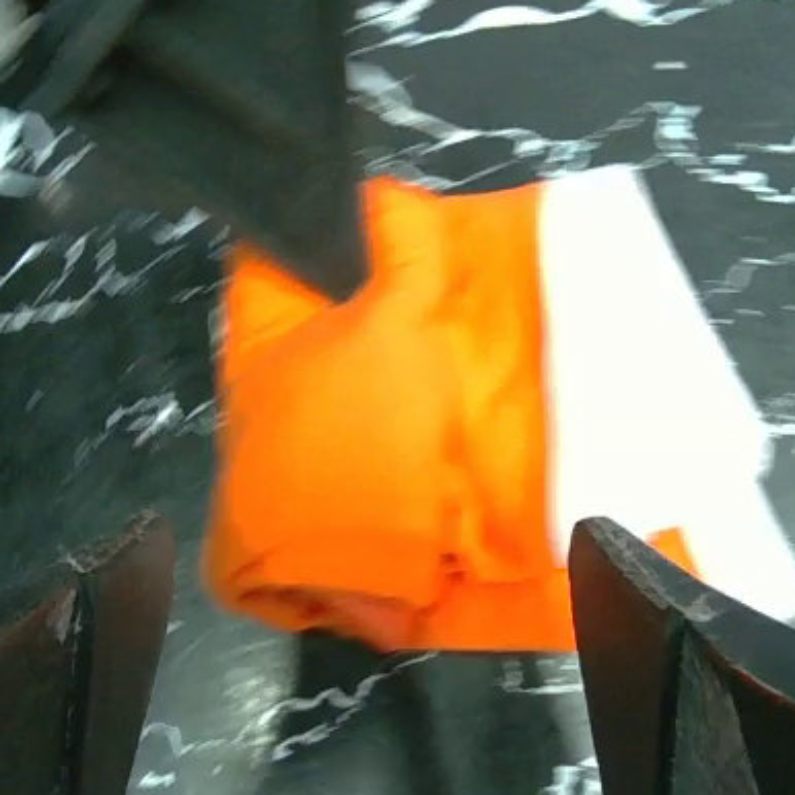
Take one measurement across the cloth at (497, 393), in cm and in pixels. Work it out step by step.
Physical size ≈ 10.4 cm
Edge pixels: (487, 194), (511, 649)
Size in pixels = √((511 - 487)² + (649 - 194)²) = 456 px
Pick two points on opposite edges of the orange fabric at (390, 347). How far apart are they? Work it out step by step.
Physical size ≈ 10.6 cm
Edge pixels: (390, 180), (390, 649)
Size in pixels = 649 - 180 = 469 px
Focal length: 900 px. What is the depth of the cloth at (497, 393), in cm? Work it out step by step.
Distance from the camera = focal length · physical size / size in pixels = 900 · 10.4 / 456 = 20.5 cm
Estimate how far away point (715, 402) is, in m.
0.207
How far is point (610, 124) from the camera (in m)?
0.238
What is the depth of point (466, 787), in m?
0.199
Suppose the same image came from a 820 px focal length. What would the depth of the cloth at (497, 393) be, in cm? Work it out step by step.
Distance from the camera = focal length · physical size / size in pixels = 820 · 10.4 / 456 = 18.7 cm
